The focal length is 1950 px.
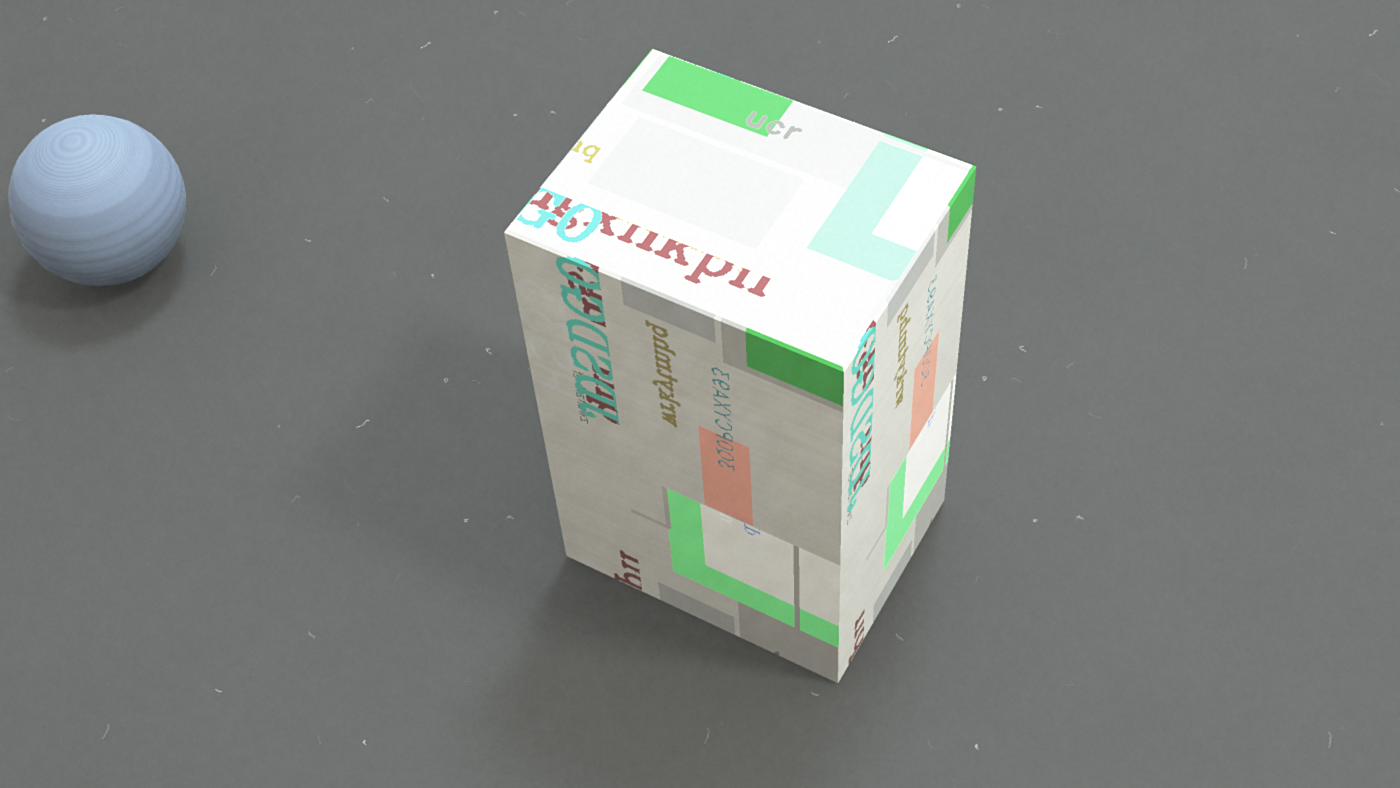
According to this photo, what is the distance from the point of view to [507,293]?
0.66 metres

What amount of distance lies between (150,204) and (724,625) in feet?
0.77

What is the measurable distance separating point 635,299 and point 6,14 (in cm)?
40.0

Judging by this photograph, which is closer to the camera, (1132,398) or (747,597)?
(747,597)

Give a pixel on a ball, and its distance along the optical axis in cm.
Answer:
(97,200), 62.4 cm

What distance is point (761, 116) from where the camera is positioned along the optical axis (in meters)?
0.49

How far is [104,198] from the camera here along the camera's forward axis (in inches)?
24.60

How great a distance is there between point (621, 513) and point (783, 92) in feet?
0.71

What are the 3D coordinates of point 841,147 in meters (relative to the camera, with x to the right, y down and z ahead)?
(0.035, -0.061, 0.484)

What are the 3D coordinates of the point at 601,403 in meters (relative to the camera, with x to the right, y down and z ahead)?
(-0.026, 0.002, 0.511)

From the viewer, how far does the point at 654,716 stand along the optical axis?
1.835 feet

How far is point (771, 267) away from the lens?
0.46 meters

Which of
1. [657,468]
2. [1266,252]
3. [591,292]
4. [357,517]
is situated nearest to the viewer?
[591,292]

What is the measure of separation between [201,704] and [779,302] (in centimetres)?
22.8

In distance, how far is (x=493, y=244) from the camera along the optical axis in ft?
2.20

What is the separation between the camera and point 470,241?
2.200 ft

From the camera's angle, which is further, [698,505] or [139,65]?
[139,65]

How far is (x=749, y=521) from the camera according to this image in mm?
518
